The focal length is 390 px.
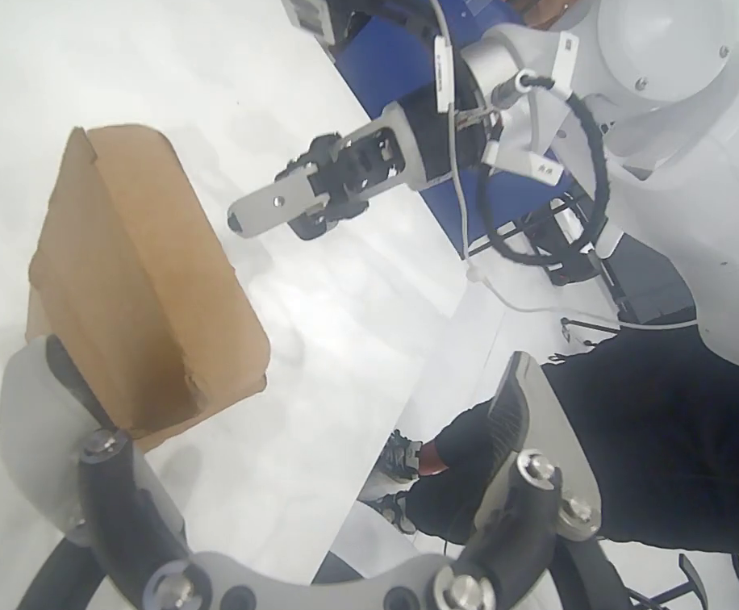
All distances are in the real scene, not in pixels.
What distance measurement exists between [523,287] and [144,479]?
118.17 inches

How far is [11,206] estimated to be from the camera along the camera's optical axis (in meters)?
0.204

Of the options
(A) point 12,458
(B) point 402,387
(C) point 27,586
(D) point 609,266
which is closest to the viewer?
(A) point 12,458

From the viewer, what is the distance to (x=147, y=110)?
0.989 feet

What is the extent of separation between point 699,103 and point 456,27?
1.609ft

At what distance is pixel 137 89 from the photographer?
30.2cm

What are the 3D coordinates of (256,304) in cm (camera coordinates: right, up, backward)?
(-9.2, 0.1, -30.7)

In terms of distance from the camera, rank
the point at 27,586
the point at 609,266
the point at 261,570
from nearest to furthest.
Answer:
the point at 27,586 < the point at 261,570 < the point at 609,266

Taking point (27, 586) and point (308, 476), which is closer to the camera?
point (27, 586)

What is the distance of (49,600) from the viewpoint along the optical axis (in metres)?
0.057

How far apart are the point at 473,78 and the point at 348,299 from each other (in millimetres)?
221

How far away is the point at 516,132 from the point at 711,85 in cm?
10.4

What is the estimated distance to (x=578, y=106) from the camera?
0.641 feet

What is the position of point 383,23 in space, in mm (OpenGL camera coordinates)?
(22, 449, -643)

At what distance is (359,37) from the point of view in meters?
0.669

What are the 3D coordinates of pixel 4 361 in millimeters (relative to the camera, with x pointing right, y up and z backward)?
(-191, -28, -174)

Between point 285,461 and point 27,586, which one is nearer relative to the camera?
point 27,586

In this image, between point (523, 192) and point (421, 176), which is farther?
point (523, 192)

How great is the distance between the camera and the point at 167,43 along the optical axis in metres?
0.344

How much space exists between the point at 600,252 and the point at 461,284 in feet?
10.115

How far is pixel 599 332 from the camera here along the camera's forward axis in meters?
3.404

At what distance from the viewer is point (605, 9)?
0.654 ft

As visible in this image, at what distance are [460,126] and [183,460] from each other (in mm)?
255
